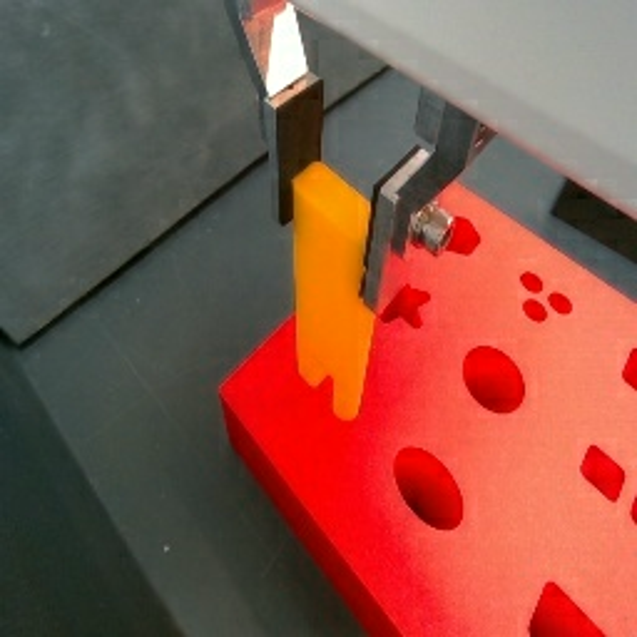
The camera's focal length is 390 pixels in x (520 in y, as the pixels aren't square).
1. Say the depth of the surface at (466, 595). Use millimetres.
179 mm.
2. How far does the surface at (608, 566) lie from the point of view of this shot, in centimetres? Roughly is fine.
19 cm.
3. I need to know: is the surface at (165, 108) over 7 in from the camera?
Yes.
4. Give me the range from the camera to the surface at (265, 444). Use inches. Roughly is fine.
8 in.
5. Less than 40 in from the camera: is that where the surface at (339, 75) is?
Yes.
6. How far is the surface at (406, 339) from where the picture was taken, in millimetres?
246 mm.
